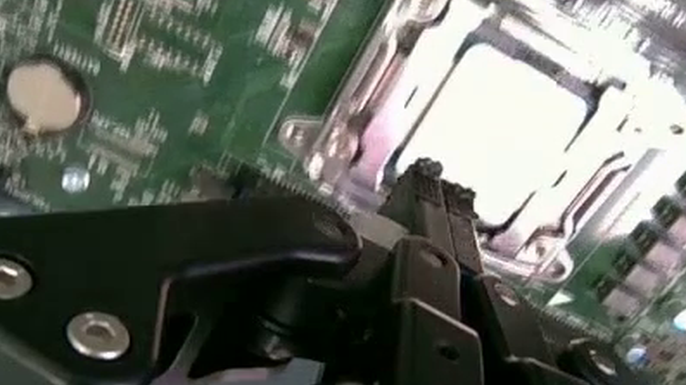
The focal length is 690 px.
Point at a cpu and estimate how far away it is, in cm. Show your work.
Location: (512, 121)
Edges: (434, 100), (549, 170)
Span in the image = √((549 − 434)² + (170 − 100)²) = 135 px
Physical span ≈ 3.9 cm
Depth = focal length × physical span / span in the image = 690 × 3.9 / 135 = 19.9 cm
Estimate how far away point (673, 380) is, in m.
0.247
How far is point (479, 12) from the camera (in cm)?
17.3
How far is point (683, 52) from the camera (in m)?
0.182
